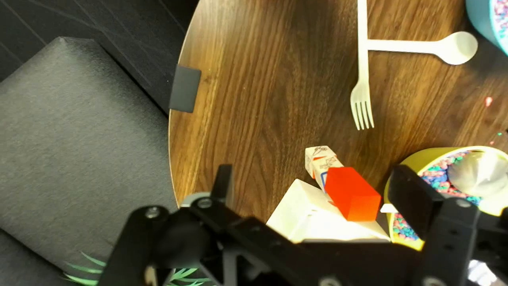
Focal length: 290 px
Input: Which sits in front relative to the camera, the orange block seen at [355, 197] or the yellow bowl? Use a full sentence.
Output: Between the orange block seen at [355, 197] and the yellow bowl, the lens is nearest to the orange block.
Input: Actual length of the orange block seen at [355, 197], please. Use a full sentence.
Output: Lengthwise, the orange block seen at [355, 197] comes in at around 6.7cm.
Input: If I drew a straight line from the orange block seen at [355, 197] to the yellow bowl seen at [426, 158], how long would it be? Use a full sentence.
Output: The vector from the orange block seen at [355, 197] to the yellow bowl seen at [426, 158] has a length of 14.9cm.
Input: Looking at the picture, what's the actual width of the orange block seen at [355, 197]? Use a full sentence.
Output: The orange block seen at [355, 197] has a width of 3.8cm.
